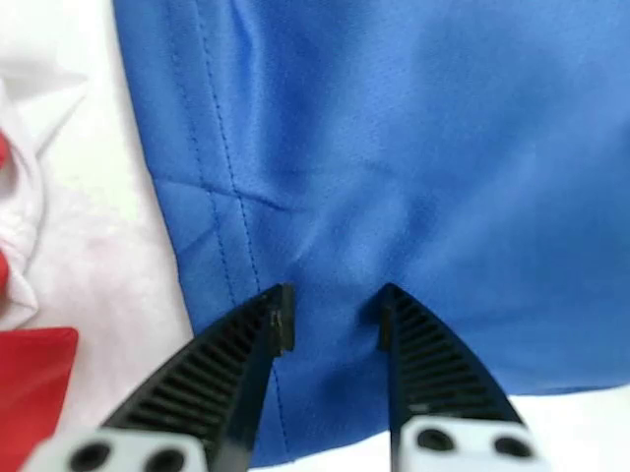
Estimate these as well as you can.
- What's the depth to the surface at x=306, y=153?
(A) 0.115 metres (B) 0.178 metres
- A
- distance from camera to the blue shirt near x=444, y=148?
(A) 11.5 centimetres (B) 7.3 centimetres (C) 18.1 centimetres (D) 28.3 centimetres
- A
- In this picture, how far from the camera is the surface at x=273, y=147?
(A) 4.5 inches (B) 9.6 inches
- A
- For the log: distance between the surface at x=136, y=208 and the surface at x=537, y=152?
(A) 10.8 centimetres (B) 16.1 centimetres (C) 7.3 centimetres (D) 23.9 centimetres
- A
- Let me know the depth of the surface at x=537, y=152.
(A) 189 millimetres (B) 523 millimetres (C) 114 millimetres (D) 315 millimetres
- C
